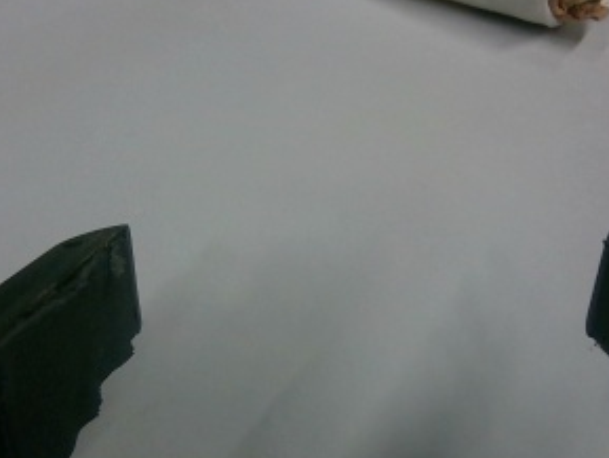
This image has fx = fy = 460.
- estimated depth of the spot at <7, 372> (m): 0.057
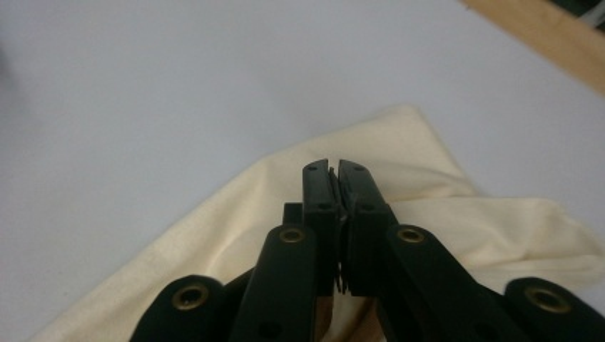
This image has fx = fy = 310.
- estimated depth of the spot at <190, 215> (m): 0.136
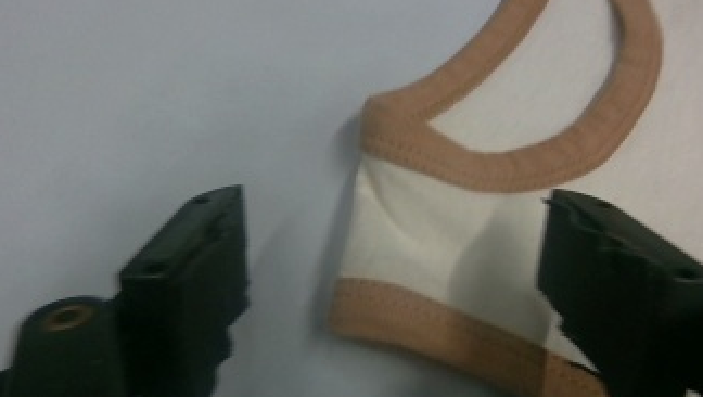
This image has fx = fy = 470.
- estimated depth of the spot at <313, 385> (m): 0.097
